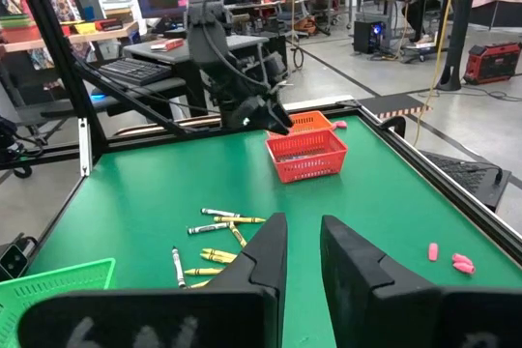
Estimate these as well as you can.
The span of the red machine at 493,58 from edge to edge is 0.507 m.
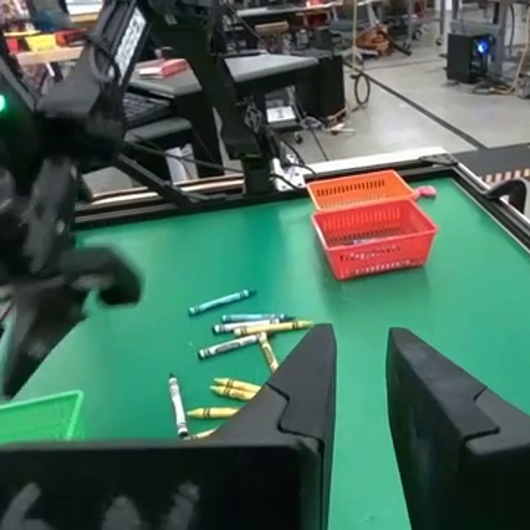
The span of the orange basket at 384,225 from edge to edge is 0.166 m.
